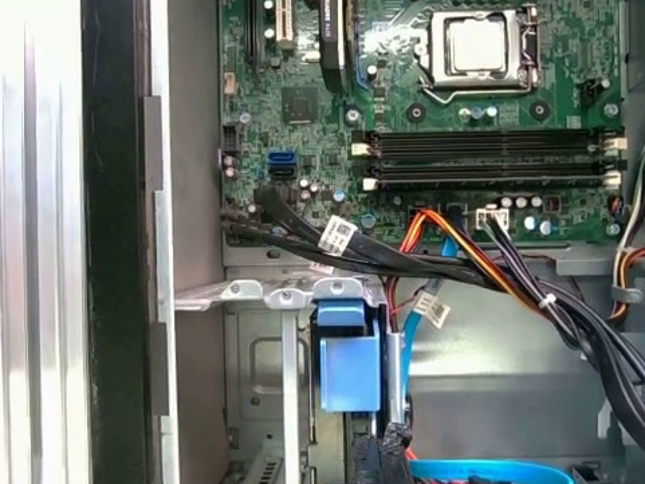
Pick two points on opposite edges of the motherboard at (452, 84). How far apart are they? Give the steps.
Actual size ≈ 24.5 cm
Endpoints: (223, 84), (622, 84)
Size in pixels = 622 - 223 = 399 px
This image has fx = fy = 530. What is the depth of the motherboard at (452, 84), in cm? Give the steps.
Depth = focal length * actual size / size in pixels = 530 * 24.5 / 399 = 32.5 cm
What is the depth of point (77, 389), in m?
0.352
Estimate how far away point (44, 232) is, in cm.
35.2
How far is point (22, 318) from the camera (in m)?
0.352
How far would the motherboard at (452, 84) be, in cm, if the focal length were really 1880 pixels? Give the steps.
Depth = focal length * actual size / size in pixels = 1880 * 24.5 / 399 = 115.4 cm
